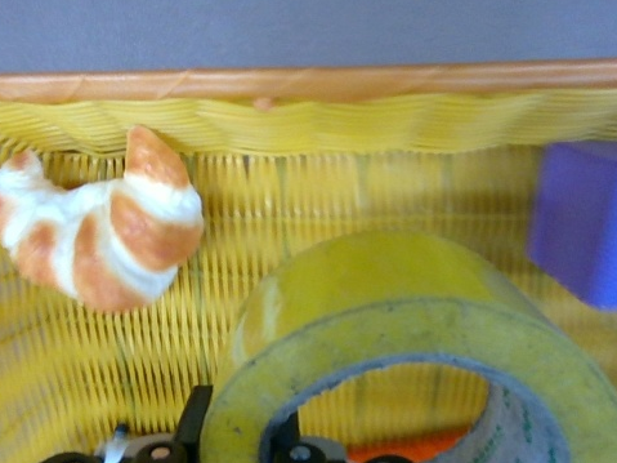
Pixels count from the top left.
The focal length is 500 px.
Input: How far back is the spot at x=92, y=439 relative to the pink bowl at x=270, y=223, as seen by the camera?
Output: Not in frame
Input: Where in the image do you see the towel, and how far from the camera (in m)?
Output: Not found
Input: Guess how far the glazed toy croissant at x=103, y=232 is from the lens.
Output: About 0.22 m
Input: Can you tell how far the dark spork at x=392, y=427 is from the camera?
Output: No dark spork in view
